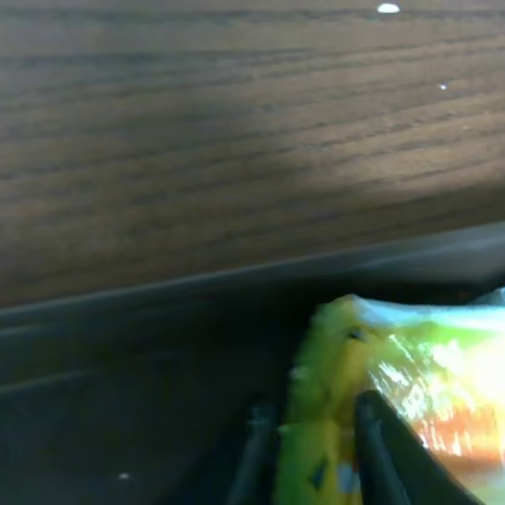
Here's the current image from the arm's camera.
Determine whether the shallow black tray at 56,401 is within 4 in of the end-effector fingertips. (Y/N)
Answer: Y
